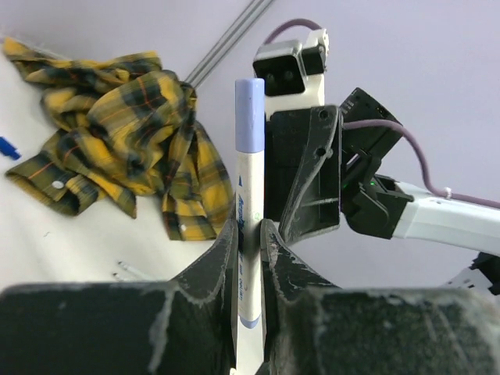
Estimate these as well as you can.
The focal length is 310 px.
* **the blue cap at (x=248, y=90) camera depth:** 5 inches
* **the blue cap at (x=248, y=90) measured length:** 1 inch
